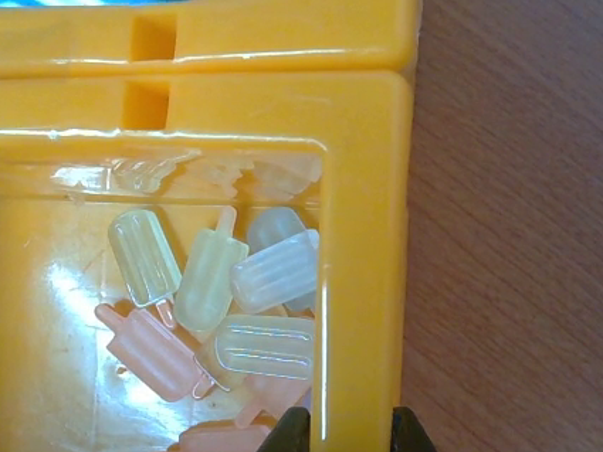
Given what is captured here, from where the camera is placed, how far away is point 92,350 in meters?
0.16

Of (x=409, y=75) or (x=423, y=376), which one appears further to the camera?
(x=423, y=376)

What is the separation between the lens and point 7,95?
0.09 m

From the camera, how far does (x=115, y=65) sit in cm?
7.9

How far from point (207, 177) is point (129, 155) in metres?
0.05

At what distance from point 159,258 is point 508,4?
0.372 feet

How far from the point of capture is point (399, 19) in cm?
6.9

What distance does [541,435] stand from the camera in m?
0.13

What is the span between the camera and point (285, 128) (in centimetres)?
7.2

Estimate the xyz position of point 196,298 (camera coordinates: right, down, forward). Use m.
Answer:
(-0.028, 0.020, 0.152)

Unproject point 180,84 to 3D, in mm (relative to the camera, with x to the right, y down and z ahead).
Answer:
(-16, -19, 76)

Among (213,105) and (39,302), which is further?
(39,302)

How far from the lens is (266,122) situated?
73 millimetres

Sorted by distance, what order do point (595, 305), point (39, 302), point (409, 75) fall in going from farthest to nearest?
point (39, 302) > point (595, 305) > point (409, 75)

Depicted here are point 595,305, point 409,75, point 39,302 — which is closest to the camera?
point 409,75

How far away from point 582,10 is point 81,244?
0.488 ft

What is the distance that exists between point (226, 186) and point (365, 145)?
2.97 inches

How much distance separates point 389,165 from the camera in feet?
0.23

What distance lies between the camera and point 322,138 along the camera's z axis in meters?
0.07

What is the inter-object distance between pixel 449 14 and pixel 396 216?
93 mm

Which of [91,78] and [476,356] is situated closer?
[91,78]

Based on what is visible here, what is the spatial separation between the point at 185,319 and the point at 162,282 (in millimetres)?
12

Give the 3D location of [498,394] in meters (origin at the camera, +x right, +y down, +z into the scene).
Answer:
(0.049, 0.042, 0.132)
